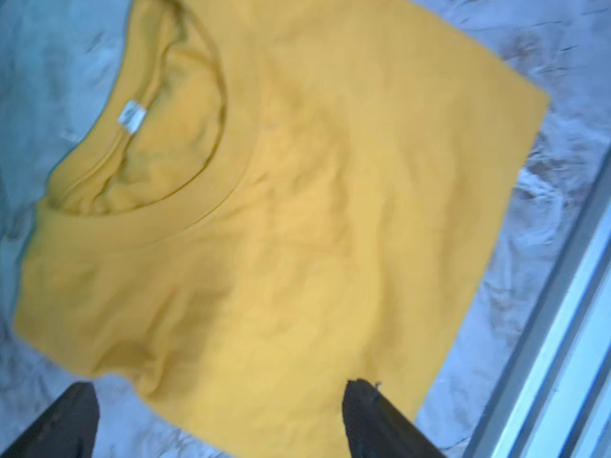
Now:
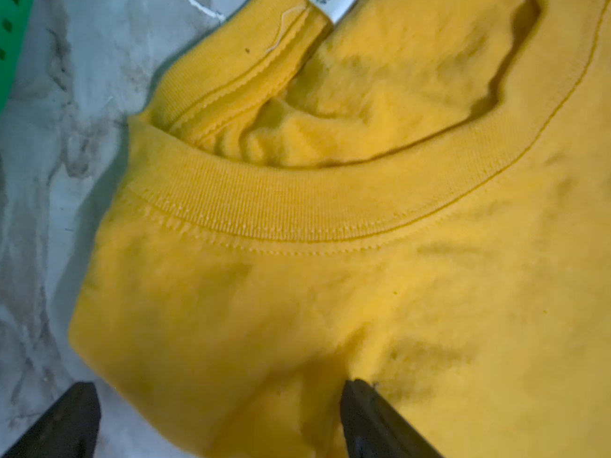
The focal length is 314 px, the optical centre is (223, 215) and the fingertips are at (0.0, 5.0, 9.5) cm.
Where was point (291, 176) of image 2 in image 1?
[116, 217]
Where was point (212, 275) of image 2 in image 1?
[82, 276]
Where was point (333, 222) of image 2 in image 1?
[142, 236]
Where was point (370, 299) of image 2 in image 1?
[170, 273]
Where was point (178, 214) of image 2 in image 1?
[60, 249]
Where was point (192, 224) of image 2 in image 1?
[69, 252]
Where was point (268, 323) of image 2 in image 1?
[115, 296]
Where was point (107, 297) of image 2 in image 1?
[28, 301]
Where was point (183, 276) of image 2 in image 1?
[67, 280]
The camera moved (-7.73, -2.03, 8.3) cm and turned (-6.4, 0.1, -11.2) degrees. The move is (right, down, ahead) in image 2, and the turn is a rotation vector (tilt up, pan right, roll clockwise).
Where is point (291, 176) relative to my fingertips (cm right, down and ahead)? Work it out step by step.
Same point in image 1: (116, 217)
Lens distortion: small
With the camera's turn undone = (116, 217) rotated by (6.4, -0.1, 11.2) degrees = (120, 161)
Shift in x = 120 − 291 = -171 px
Pixels from centre = 120 − 223 = -103 px
Depth = (focal length × move right − pixels from centre × move ahead) ÷ shift = (314 × (-7.73) − (-103) × 8.3) ÷ (-171) = (-2427.22 − (-854.9)) ÷ (-171) = -1572.32 ÷ (-171) = 9.2 cm
Right of the camera = (x − centre x) × depth ÷ focal length = (291 − 223) × 9.2 ÷ 314 = 2.0 cm
Down from the camera = (y − centre y) × depth ÷ focal length = (176 − 215) × 9.2 ÷ 314 = -1.1 cm
From the fingertips = (right, down, depth) − fingertips = (2.0, -1.1, 9.2) − (0.0, 5.0, 9.5) = (2.0, -6.1, -0.3) cm
Between the fingers? no
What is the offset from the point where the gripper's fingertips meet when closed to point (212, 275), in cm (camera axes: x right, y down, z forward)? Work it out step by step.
Same point in image 1: (82, 276)
Lens distortion: small
With the camera's turn undone = (82, 276) rotated by (6.4, -0.1, 11.2) degrees = (77, 212)
Shift in x = 77 − 212 = -135 px
Pixels from centre = 77 − 223 = -146 px
Depth = (focal length × move right − pixels from centre × move ahead) ÷ shift = (314 × (-7.73) − (-146) × 8.3) ÷ (-135) = (-2427.22 − (-1211.8)) ÷ (-135) = -1215.42 ÷ (-135) = 9.0 cm
Right of the camera = (x − centre x) × depth ÷ focal length = (212 − 223) × 9.0 ÷ 314 = -0.3 cm
Down from the camera = (y − centre y) × depth ÷ focal length = (275 − 215) × 9.0 ÷ 314 = 1.7 cm
From the fingertips = (right, down, depth) − fingertips = (-0.3, 1.7, 9.0) − (0.0, 5.0, 9.5) = (-0.3, -3.3, -0.5) cm
Between the fingers? no
